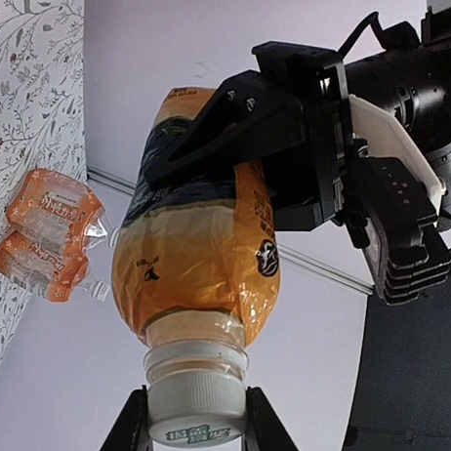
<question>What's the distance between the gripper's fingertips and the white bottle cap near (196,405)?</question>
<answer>1.6 cm.</answer>
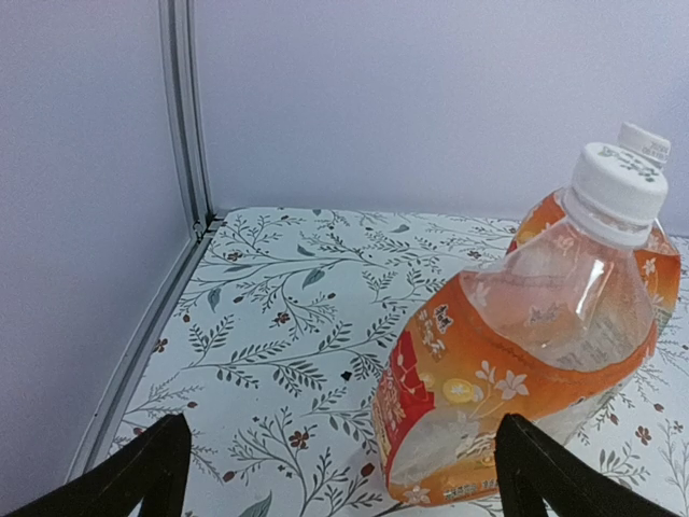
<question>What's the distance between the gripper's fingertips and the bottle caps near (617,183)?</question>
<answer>10.2 cm.</answer>
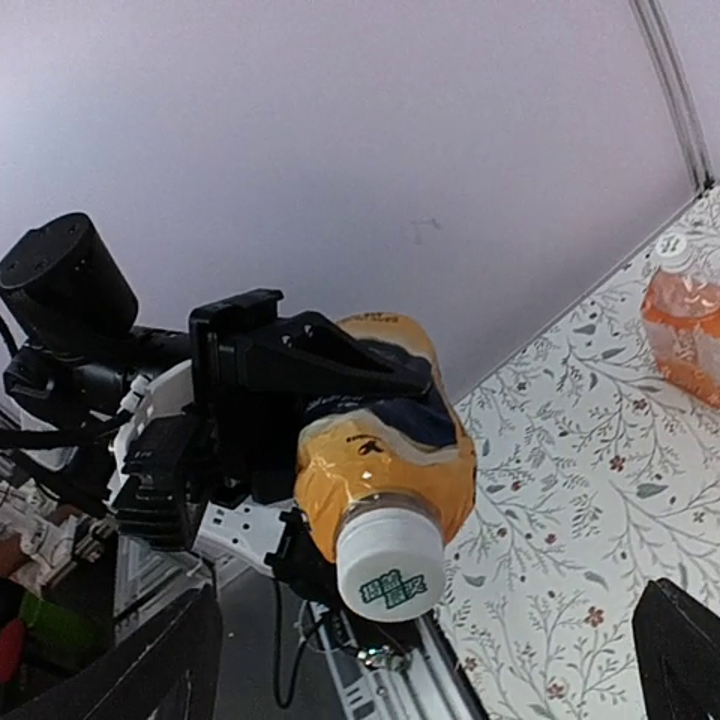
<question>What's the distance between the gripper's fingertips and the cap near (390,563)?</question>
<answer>3.2 cm.</answer>
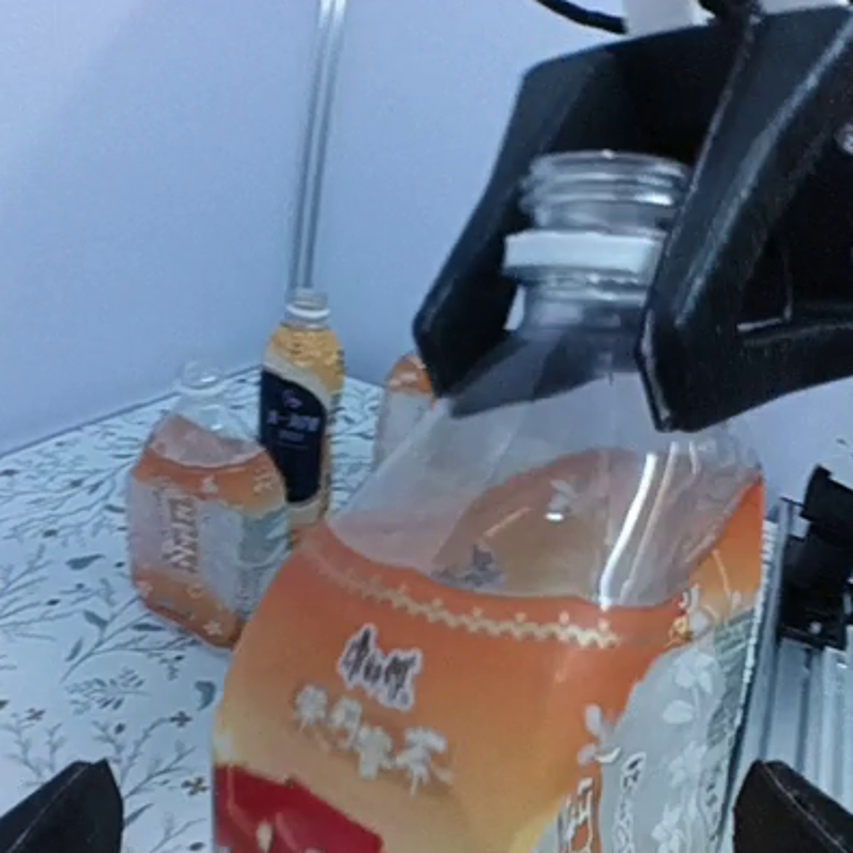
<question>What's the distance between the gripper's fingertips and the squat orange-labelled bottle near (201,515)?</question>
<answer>36.2 cm.</answer>
